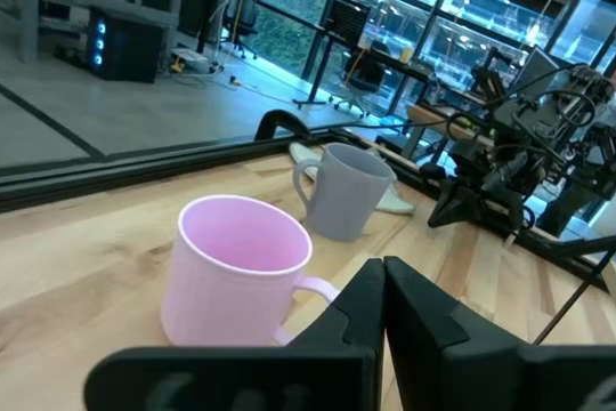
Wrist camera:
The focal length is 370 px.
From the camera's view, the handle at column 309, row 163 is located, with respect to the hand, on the left.
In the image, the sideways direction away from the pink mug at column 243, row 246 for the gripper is right.
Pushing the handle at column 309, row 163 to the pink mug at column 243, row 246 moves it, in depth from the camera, closer
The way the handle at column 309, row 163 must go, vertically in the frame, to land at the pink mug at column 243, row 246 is down.
